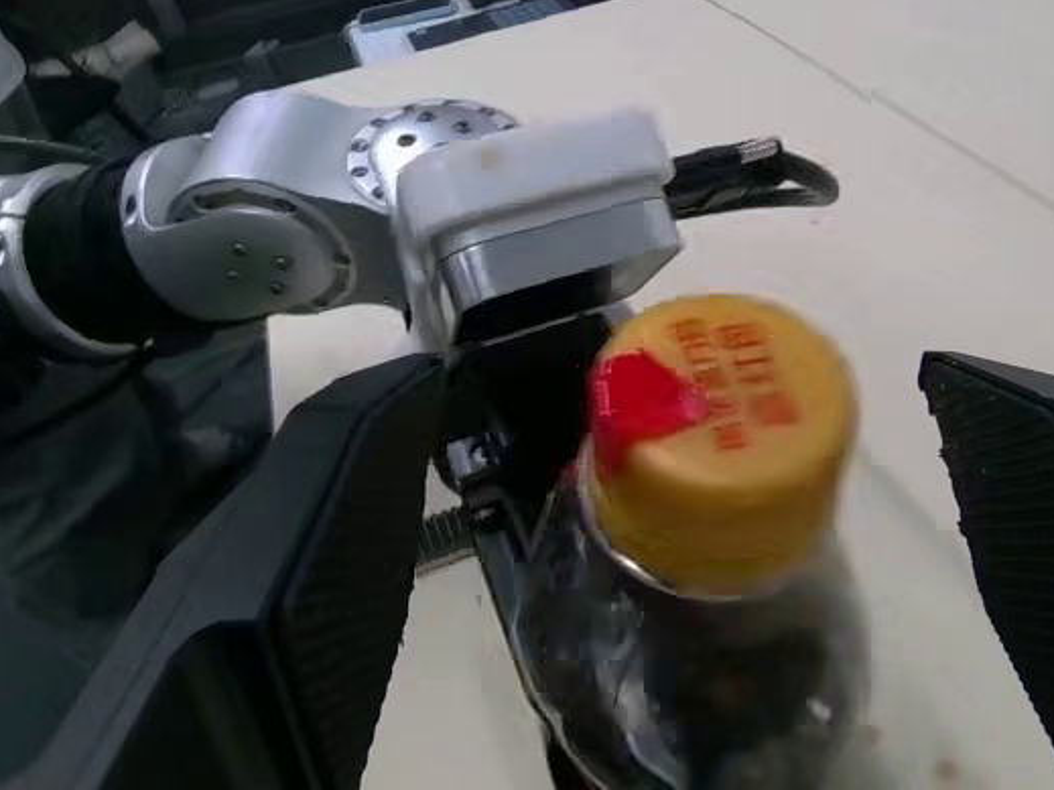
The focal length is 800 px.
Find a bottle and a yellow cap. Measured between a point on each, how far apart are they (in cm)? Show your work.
Bottle: pixel (689, 646), depth ≈ 10.2 cm
Yellow cap: pixel (721, 504), depth ≈ 8.4 cm
Offset in the image plane ≈ 2.3 cm
Depth offset = 10.2 - 8.4 = 1.8 cm
Straight-line distance = √(offset in the image plane² + depth offset²) = √(2.3² + 1.8²) = 2.9 cm
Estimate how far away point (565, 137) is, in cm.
13.3
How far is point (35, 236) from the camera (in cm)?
25.3
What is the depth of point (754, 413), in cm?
8.9
